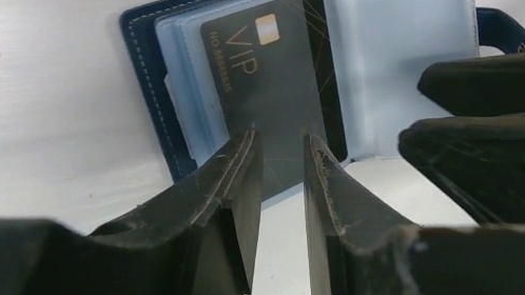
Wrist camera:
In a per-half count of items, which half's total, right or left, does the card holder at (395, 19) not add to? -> left
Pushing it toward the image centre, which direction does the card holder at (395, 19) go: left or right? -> left
